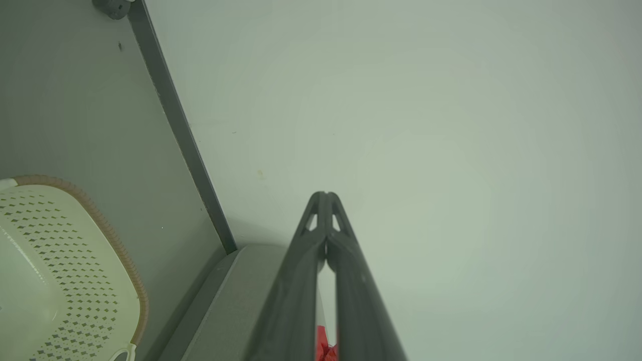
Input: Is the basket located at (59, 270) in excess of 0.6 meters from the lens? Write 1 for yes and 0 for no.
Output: 0
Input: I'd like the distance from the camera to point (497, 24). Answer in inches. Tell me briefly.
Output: The z-distance from the camera to point (497, 24) is 18.1 inches.
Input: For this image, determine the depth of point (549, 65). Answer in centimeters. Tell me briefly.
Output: Point (549, 65) sits 48.0 centimeters from the camera.
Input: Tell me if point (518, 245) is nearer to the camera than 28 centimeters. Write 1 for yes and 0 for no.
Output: 0
